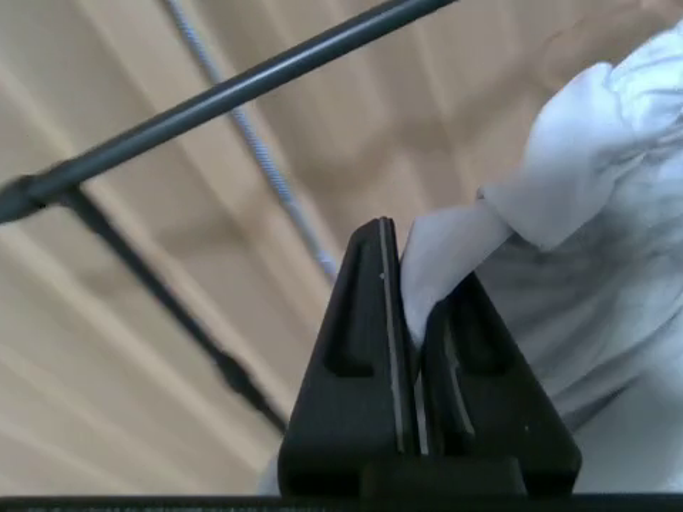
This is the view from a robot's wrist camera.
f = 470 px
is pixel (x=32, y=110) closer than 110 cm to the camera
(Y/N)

Y

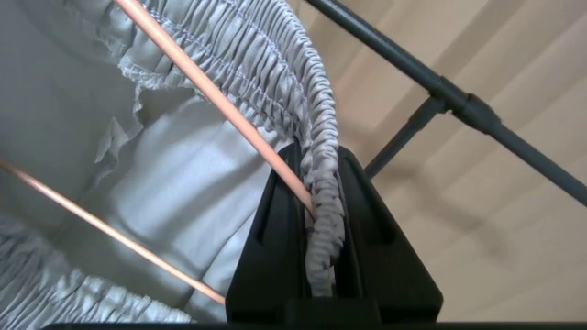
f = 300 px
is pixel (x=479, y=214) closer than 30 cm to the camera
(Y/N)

N

